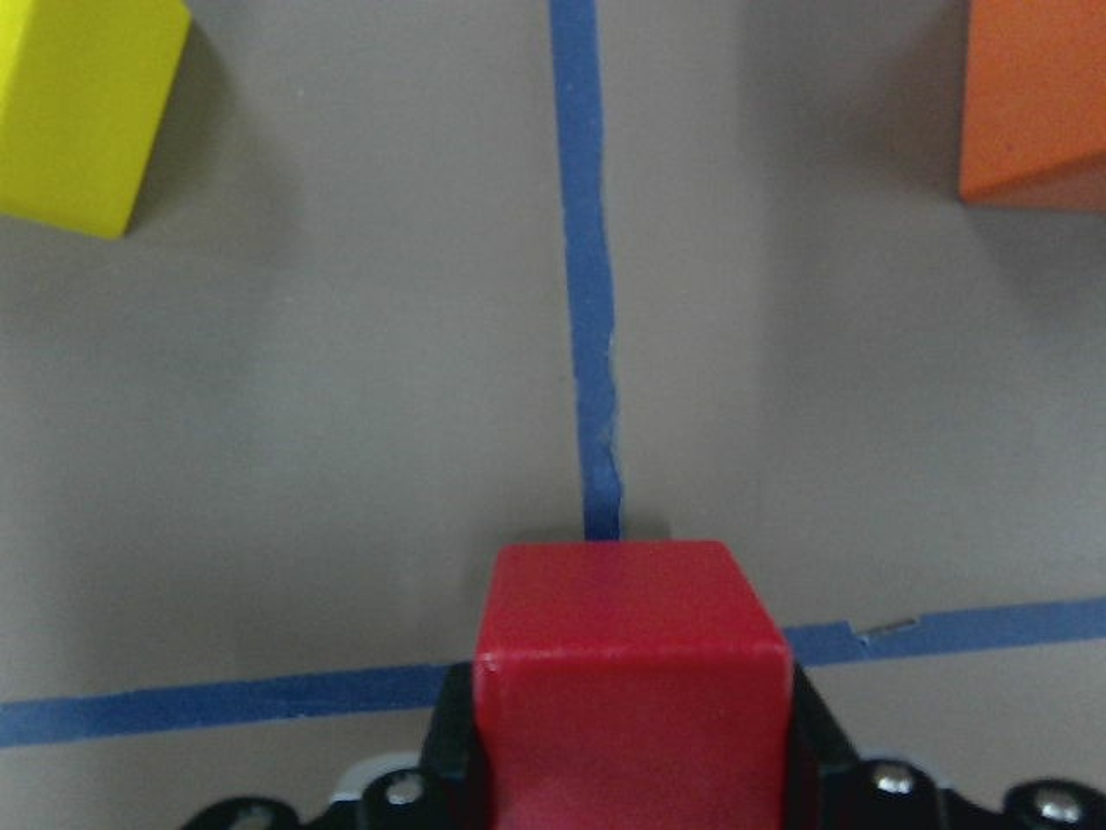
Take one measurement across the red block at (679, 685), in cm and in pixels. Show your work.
True span ≈ 5.1 cm
Edge pixels: (474, 685), (792, 685)
Span in the image = 792 − 474 = 318 px
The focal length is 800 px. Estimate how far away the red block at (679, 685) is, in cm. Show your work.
Distance from the camera = focal length × true span / span in the image = 800 × 5.1 / 318 = 12.8 cm
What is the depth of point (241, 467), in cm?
17.4
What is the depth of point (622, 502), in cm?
17.8
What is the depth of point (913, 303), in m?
0.177
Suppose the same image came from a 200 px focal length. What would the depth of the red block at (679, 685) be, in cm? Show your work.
Distance from the camera = focal length × true span / span in the image = 200 × 5.1 / 318 = 3.2 cm
